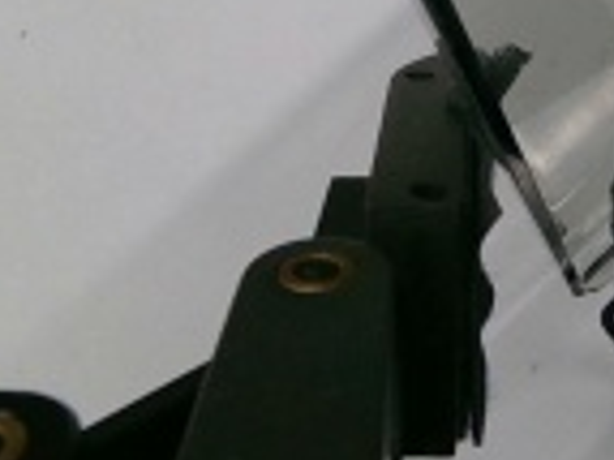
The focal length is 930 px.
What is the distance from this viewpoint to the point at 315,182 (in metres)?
0.21

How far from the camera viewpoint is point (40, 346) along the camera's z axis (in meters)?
0.23

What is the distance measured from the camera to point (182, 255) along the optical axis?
0.22m

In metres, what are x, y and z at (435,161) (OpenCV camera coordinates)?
(0.013, -0.007, 0.089)

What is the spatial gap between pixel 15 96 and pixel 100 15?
2.9 cm

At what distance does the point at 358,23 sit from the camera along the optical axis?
0.721 ft

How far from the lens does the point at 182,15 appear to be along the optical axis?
0.24 metres

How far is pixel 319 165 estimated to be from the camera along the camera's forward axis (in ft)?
0.70

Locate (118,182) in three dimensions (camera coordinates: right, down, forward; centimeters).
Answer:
(-4.3, -1.2, 23.1)

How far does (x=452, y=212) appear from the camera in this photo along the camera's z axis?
3.20 inches

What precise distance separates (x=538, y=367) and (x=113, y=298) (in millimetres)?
97

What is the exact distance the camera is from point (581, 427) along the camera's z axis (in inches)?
7.06

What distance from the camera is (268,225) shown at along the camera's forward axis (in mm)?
214

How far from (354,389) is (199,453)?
11 mm

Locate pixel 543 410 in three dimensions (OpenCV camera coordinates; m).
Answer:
(0.047, 0.036, 0.183)

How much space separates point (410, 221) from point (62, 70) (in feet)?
0.60
